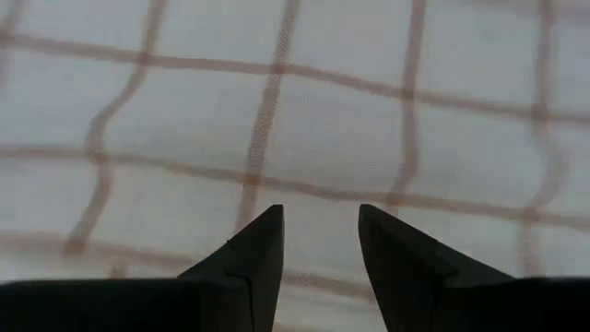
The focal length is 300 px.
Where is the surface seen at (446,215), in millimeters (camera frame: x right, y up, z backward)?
(72, -22, -143)

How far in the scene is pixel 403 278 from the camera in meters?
0.073

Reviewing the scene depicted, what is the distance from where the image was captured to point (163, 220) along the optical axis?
0.471 ft

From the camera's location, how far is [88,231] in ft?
0.472

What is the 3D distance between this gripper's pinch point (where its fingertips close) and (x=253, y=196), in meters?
0.048

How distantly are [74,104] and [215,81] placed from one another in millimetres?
74

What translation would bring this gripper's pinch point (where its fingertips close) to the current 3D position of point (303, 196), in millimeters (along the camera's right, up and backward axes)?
(-7, 6, -35)

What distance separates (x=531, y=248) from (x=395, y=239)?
0.108m

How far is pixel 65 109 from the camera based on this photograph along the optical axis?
5.97 inches

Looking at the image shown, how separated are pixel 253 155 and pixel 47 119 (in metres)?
0.108

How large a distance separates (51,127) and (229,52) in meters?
0.099

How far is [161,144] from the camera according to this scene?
148 millimetres

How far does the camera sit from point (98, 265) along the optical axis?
0.142 m

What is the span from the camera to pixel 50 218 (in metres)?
0.145

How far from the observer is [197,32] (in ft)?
0.510

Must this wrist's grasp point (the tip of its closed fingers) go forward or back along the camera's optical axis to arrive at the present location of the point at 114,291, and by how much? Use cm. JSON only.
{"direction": "back", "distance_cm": 7.5}

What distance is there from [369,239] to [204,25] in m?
0.136

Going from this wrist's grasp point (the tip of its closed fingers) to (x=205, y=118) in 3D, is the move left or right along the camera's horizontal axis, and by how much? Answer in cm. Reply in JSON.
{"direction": "left", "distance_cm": 5.6}

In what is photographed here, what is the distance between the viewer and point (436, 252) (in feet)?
0.229

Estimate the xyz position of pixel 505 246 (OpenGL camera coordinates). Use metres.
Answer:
(0.099, -0.037, -0.140)

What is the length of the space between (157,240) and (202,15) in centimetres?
11.7

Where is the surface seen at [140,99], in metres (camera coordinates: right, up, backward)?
(-0.080, 0.036, -0.152)
